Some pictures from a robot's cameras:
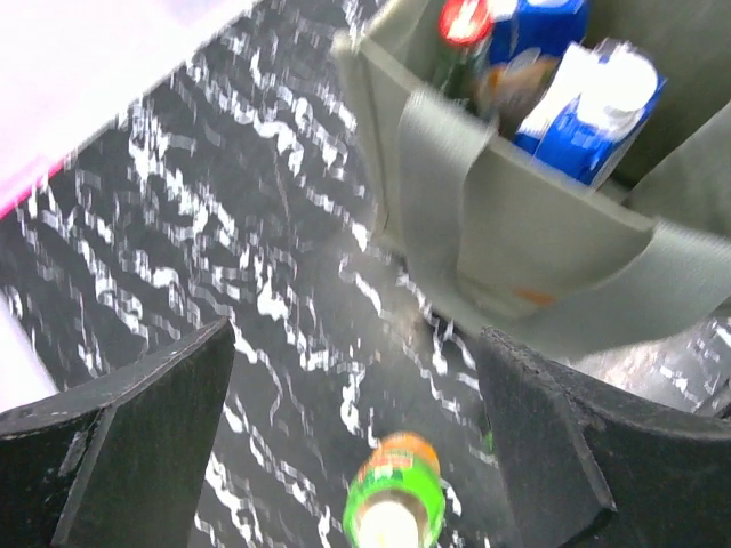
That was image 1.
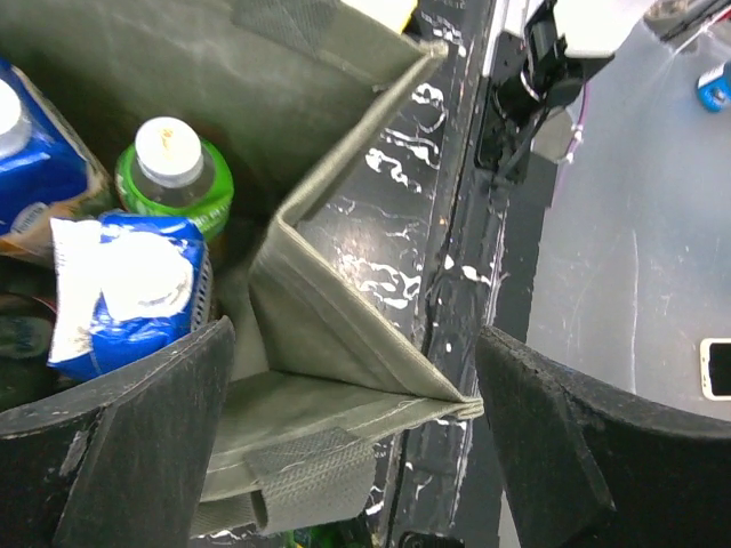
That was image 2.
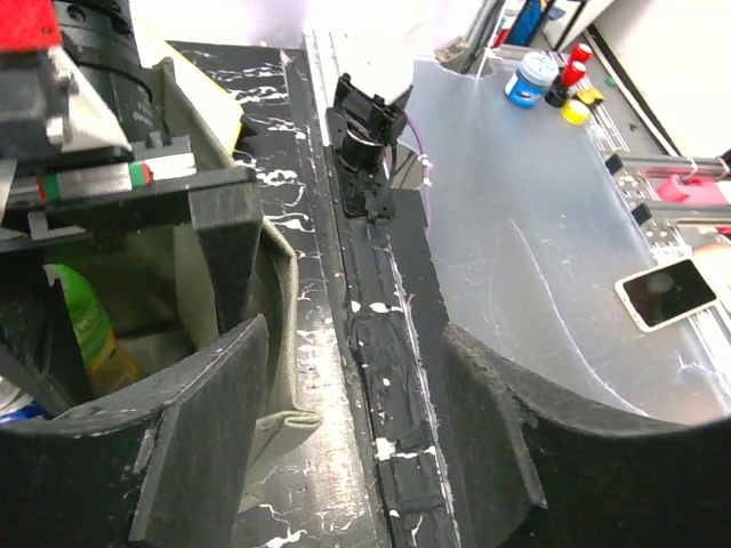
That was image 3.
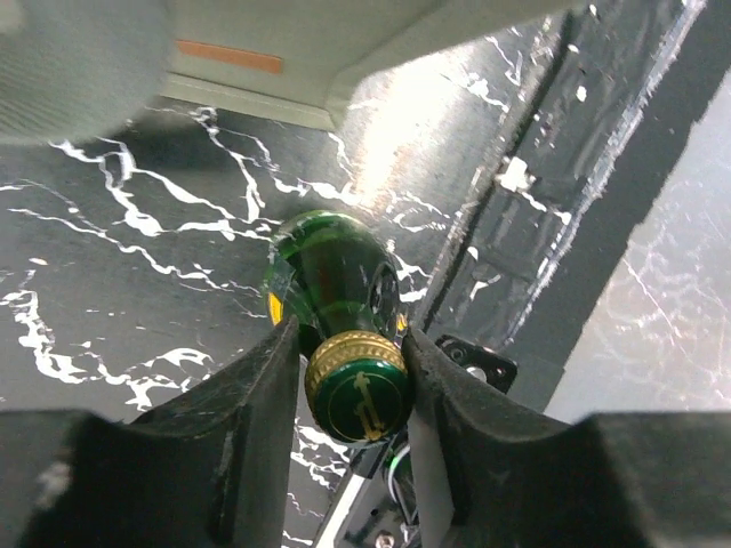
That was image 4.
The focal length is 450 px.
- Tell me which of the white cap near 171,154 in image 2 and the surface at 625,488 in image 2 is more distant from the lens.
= white cap near 171,154 in image 2
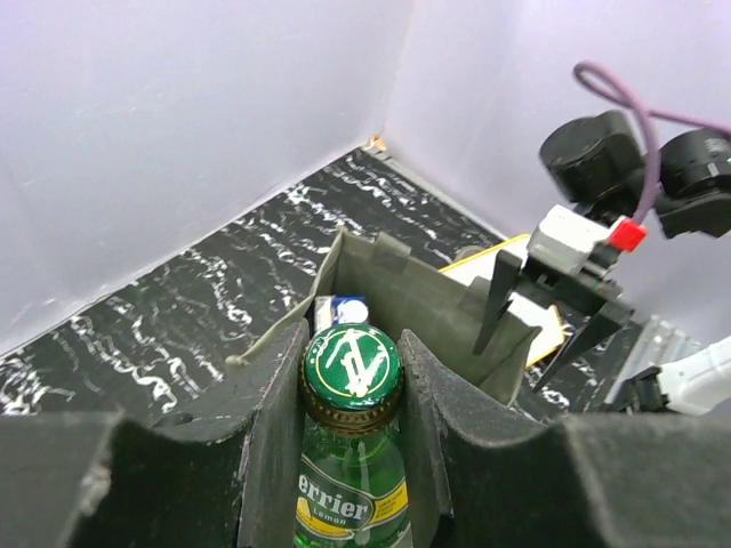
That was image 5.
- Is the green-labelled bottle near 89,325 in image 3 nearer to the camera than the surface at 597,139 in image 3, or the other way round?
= green-labelled bottle near 89,325 in image 3
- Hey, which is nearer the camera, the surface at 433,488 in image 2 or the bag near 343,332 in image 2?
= bag near 343,332 in image 2
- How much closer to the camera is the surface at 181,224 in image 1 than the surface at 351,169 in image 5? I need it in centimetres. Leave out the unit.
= 51.3
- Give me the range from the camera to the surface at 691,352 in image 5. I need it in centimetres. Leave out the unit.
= 86.5
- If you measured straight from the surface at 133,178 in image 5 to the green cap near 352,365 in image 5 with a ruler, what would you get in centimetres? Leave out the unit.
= 68.1
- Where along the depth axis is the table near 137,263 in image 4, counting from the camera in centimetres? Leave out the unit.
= 27.0
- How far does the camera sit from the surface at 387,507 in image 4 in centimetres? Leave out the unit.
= 34.8
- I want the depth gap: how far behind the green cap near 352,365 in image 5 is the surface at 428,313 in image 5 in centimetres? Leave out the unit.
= 41.0
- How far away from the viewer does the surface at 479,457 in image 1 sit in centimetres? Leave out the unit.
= 43.0
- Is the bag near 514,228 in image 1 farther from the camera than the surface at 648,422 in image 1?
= yep
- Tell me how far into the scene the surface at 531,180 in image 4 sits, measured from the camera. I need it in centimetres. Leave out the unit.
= 30.9
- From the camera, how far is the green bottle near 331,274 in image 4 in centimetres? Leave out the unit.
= 17.0
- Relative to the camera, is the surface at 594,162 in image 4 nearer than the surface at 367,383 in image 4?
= nope
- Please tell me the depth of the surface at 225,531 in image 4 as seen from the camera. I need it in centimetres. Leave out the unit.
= 7.0
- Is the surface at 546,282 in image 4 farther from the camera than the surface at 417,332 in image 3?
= nope
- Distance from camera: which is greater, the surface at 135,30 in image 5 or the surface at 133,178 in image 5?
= surface at 133,178 in image 5
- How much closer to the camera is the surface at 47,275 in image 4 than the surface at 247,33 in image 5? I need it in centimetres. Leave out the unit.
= 42.9
